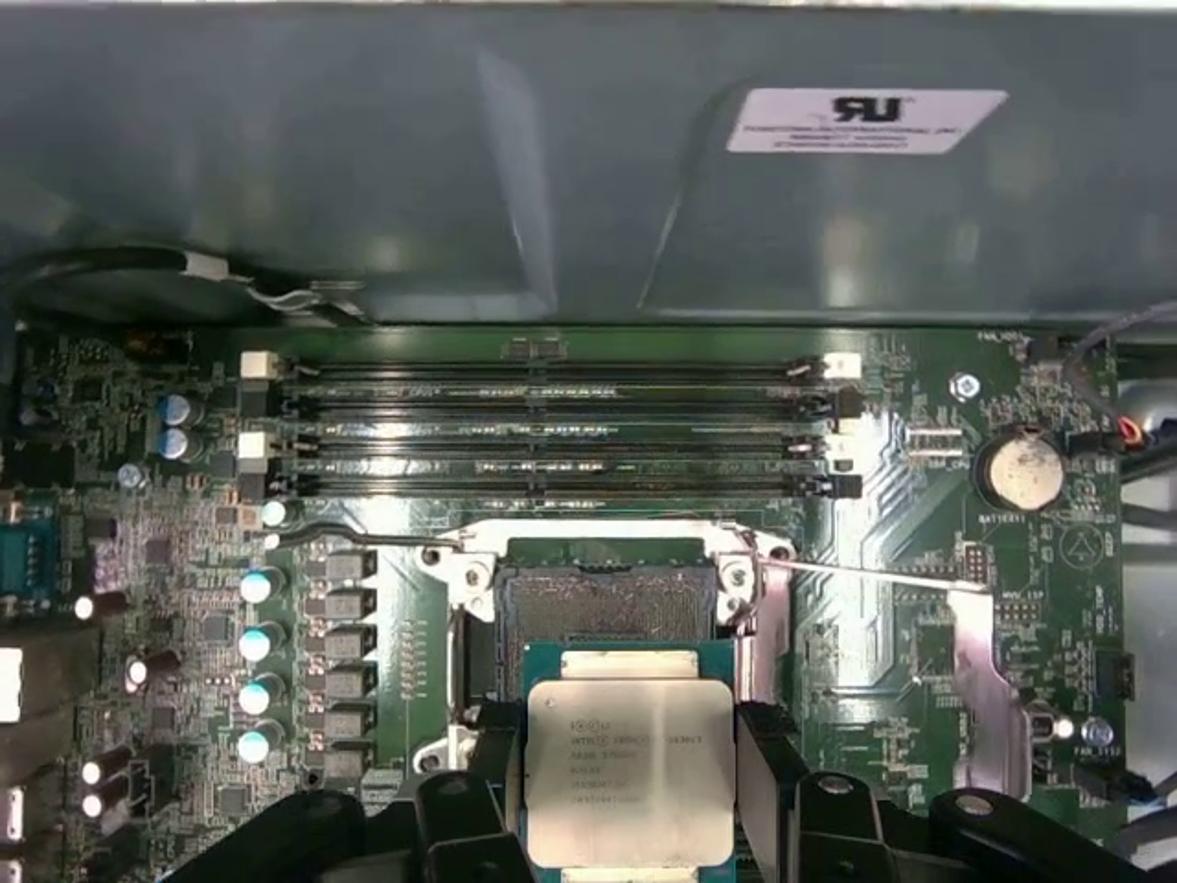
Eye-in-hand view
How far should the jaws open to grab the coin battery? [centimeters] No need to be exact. 2 cm
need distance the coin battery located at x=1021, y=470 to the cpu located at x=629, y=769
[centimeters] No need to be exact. 13 cm
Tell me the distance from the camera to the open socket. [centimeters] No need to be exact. 19 cm
